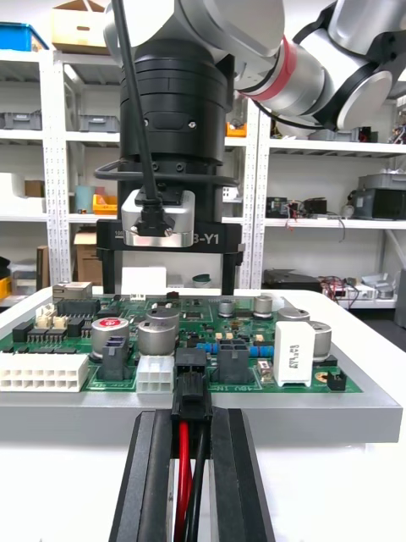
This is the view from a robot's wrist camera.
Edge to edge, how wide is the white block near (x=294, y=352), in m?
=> Approximately 0.02 m.
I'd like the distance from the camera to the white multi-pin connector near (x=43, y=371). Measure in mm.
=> Close to 138 mm.
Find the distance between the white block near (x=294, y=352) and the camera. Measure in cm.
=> It's about 15 cm away.
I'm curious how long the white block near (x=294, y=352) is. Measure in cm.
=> Best guess, 3 cm.
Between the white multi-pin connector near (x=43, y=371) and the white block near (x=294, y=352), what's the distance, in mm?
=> ~110 mm
